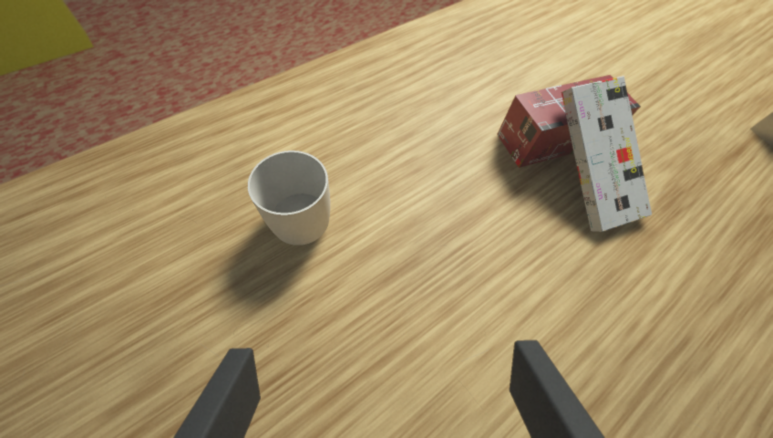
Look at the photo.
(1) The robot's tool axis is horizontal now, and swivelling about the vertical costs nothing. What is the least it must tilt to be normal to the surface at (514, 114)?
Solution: 0 degrees
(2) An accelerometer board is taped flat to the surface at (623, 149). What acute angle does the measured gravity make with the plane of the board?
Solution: 58 degrees
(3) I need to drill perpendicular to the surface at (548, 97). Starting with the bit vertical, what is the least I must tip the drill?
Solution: 0 degrees
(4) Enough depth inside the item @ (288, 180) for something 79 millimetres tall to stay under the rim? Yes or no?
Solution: No
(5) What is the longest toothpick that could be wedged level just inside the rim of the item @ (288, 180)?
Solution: 45 millimetres
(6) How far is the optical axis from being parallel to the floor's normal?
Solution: 30 degrees
